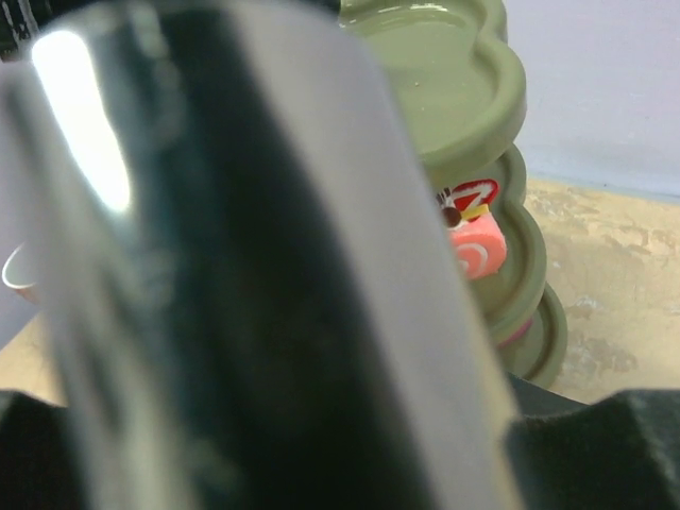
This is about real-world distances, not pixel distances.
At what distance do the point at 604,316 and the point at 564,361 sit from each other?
0.187 feet

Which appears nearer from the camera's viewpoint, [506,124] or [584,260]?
[506,124]

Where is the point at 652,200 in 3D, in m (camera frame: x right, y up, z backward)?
(0.310, 0.054, -0.454)

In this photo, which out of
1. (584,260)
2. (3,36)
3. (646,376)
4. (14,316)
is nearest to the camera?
(3,36)

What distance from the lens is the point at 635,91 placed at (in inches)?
16.77

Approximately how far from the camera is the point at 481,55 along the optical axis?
8.85 inches

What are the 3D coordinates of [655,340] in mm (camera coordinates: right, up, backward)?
(252, -68, -365)

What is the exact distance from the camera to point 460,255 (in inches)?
10.23

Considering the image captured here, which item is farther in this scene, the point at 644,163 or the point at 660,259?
the point at 644,163

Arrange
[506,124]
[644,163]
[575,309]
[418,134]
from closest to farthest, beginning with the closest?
[506,124]
[418,134]
[575,309]
[644,163]

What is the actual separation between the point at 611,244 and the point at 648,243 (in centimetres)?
3.1

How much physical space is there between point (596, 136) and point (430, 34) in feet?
0.98

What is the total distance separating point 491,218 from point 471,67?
3.18 inches

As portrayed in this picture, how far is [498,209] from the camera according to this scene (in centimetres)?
26.9

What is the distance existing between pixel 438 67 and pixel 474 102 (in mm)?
43

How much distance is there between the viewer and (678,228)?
42.5 centimetres

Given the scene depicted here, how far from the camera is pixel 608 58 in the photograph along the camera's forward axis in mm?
419

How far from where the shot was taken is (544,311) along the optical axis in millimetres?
398

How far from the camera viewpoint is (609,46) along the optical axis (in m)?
0.41

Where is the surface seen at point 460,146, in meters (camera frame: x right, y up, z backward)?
(0.048, 0.043, -0.183)

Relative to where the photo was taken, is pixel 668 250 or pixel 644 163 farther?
pixel 644 163

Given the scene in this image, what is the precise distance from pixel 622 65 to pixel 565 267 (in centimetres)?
18.9

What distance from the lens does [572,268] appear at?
0.42 meters
